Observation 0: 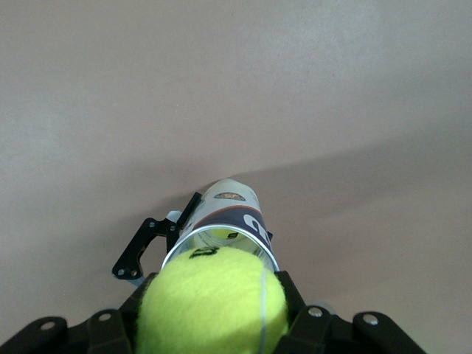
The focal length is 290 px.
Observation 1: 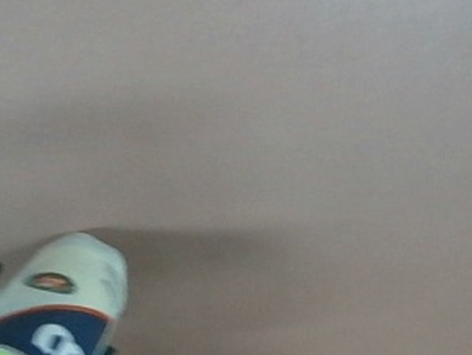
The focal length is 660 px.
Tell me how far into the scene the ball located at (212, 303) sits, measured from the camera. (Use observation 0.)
5.0 inches
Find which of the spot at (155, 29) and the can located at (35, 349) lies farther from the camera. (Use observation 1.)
the spot at (155, 29)
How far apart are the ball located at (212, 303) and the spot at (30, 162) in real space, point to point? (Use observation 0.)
13.9 inches
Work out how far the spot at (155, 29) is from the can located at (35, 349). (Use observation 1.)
9.5 inches
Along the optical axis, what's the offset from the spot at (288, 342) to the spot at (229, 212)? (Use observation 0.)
5.2 inches
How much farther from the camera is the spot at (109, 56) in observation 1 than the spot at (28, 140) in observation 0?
4.8 inches
